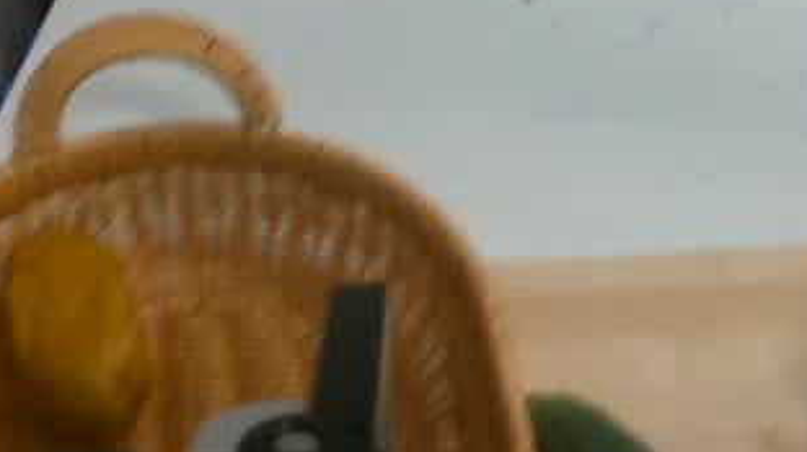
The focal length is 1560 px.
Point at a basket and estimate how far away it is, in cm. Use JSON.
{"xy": [236, 223], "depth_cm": 66.5}
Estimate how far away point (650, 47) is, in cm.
79.6
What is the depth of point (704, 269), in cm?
69.6
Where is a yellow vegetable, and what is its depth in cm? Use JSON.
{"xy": [73, 313], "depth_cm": 59.7}
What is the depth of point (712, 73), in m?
0.784
